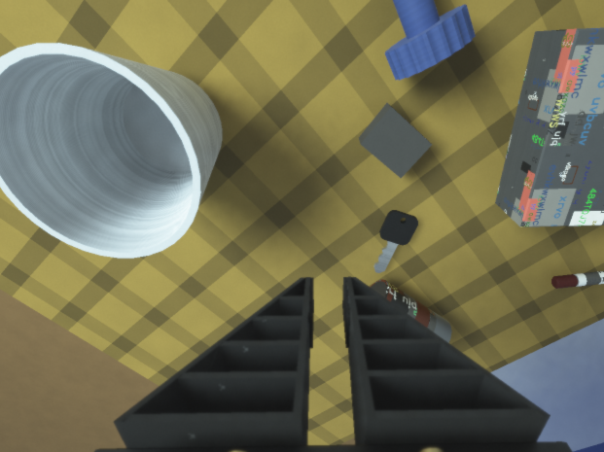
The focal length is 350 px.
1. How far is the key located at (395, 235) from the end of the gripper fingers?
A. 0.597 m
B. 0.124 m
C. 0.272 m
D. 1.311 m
B
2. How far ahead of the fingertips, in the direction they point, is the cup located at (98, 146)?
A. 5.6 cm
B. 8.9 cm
B
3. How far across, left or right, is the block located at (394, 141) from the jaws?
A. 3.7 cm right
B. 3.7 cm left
A
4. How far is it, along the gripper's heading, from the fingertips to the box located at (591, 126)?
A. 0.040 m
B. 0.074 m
B
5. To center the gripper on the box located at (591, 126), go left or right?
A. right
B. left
A
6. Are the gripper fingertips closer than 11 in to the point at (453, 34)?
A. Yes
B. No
A
